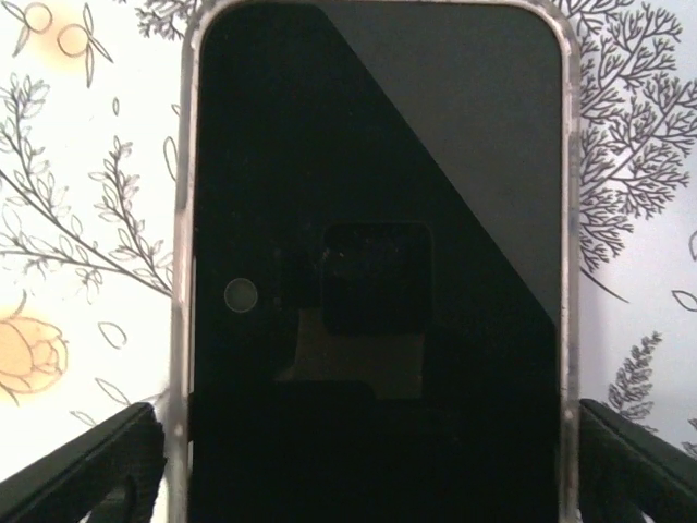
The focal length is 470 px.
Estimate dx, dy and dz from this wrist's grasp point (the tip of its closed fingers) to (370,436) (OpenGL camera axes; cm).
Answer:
(0.0, 0.0, 0.1)

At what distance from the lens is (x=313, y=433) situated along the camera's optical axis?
0.308ft

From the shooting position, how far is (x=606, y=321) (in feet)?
0.315

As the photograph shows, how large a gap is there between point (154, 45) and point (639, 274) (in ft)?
0.371

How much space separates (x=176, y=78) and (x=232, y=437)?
0.075 metres

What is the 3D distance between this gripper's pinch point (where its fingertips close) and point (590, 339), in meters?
0.050

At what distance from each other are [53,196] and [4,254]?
16 mm

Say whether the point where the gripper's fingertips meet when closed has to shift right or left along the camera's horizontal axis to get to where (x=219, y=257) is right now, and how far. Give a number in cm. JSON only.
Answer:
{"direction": "left", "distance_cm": 3.0}

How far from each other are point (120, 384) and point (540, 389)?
87 millimetres

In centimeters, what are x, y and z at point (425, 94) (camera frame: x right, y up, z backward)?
(1.6, 3.4, -9.4)

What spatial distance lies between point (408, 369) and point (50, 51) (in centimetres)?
10.1

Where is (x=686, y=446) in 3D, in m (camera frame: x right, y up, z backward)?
(0.071, -0.039, -0.095)

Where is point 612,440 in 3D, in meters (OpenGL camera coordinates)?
(0.045, -0.030, -0.077)

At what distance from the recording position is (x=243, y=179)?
0.095 metres

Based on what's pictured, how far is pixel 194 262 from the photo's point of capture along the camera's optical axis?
95mm

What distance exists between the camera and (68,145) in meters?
0.100

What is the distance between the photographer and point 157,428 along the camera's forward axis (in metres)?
0.095

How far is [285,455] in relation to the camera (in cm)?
9.4

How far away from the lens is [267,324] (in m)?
0.094

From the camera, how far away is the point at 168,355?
0.098m

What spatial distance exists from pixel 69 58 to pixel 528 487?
13.1cm
